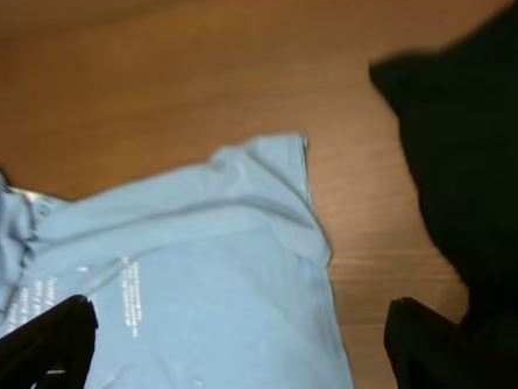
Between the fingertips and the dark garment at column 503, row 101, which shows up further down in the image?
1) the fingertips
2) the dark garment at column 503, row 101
1)
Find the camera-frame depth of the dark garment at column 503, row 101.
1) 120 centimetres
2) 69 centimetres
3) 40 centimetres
3)
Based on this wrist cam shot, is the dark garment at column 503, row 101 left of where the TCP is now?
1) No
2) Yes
1)
